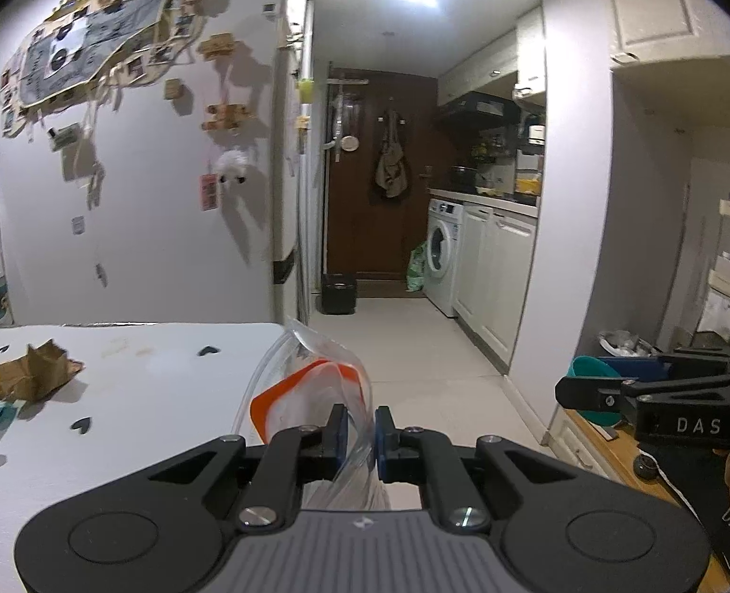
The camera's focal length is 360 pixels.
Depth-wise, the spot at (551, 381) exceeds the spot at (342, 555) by 1.23 meters.
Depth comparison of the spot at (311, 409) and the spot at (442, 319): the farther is the spot at (442, 319).
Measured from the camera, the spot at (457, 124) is 2.75 meters away.
